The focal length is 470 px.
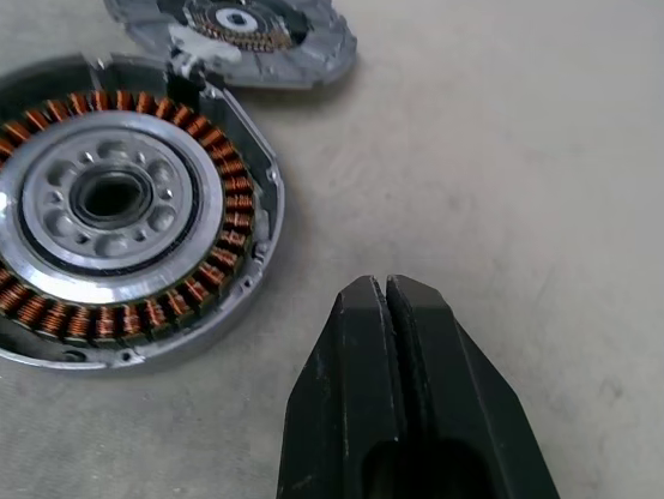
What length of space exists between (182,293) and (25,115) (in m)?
0.069

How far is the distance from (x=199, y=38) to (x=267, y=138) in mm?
40

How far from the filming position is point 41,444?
11.8 centimetres

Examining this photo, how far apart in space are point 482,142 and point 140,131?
0.444 ft

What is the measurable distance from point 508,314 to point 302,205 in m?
0.081

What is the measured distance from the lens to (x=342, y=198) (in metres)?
0.171

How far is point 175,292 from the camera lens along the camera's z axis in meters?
0.123

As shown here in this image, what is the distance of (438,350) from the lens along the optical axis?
0.223 feet

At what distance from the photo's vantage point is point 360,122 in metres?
0.187

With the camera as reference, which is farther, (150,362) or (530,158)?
(530,158)

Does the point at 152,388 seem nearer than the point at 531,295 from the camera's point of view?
Yes

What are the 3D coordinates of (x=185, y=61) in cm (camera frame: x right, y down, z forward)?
(-4.5, -5.7, 14.3)

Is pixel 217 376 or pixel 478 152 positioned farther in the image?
pixel 478 152

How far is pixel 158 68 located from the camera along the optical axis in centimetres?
14.3

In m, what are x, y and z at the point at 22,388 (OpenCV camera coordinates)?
(-0.081, 0.036, 0.122)

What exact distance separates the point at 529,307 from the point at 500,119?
8.7 cm

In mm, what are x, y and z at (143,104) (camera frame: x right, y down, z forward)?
(-57, -44, 142)

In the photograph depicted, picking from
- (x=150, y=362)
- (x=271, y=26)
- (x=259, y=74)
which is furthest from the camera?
(x=271, y=26)

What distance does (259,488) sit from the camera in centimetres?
12.6

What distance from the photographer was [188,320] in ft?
0.413

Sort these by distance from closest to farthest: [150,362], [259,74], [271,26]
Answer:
[150,362]
[259,74]
[271,26]

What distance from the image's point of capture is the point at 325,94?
0.189 metres
